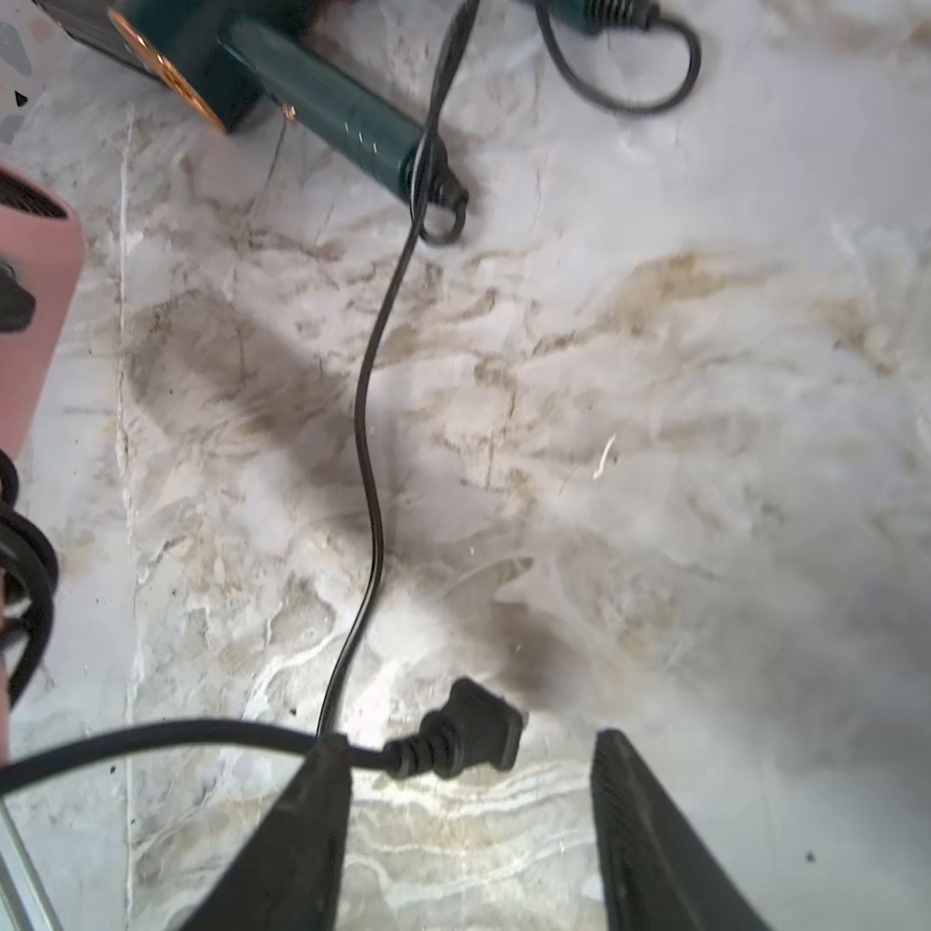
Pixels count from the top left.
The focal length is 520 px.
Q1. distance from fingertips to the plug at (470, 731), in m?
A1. Straight-line range from the fingertips to the plug at (470, 731): 0.071 metres.

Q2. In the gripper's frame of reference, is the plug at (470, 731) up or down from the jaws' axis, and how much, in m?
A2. The up/down move of the end effector in its own frame that lines it up with the plug at (470, 731) is 0.053 metres down.

